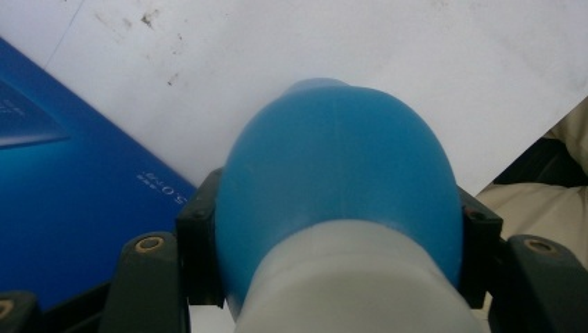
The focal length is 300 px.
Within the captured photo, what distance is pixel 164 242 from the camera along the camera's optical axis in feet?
0.240

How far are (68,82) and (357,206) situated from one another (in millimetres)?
241

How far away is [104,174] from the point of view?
0.568ft

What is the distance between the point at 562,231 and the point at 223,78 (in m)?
0.424

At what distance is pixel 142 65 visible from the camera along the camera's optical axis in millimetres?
211

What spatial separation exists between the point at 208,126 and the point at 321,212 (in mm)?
174

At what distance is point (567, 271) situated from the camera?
2.43 inches

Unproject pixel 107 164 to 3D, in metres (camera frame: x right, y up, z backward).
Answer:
(-0.113, 0.002, -0.181)

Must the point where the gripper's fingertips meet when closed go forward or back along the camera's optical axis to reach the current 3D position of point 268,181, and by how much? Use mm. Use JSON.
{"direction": "back", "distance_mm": 42}

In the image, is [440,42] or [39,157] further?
[440,42]

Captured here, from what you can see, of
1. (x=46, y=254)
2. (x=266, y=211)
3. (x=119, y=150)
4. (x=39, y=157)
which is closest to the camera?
(x=266, y=211)

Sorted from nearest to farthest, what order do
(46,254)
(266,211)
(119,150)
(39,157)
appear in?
(266,211) → (46,254) → (39,157) → (119,150)

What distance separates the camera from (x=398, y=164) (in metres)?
0.071

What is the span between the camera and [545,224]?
363mm

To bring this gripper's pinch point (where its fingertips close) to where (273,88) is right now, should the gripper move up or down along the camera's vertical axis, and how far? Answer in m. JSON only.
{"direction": "up", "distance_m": 0.064}

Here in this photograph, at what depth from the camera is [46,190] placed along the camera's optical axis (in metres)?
0.137

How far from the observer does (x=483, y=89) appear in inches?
8.34

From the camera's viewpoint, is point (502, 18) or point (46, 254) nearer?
point (46, 254)

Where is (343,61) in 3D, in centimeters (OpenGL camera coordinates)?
(3.4, 7.4, -21.0)

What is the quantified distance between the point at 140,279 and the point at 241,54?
17.9cm

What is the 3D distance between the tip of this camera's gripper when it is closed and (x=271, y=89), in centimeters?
12.2

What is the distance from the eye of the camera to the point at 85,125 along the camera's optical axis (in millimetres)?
195

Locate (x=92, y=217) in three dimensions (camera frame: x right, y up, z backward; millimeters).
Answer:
(-97, -24, -144)

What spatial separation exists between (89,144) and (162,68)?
71mm

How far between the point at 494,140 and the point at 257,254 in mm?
219

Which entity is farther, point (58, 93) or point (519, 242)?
point (58, 93)

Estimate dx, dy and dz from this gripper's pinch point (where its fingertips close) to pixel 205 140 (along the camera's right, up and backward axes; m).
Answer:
(-0.075, 0.027, -0.110)
